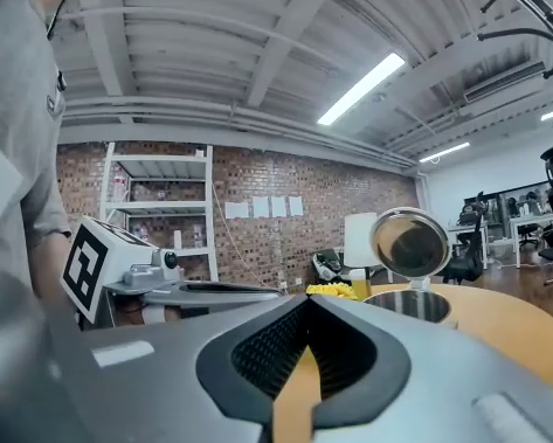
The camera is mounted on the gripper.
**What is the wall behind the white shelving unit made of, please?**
Brick

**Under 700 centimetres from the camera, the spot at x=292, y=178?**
yes

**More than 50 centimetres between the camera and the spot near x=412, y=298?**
no

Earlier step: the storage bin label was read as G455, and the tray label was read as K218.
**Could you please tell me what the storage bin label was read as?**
The storage bin label was read as G455.

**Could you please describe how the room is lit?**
Bright fluorescent ceiling lights

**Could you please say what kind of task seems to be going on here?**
Tabletop manipulation with a gripper

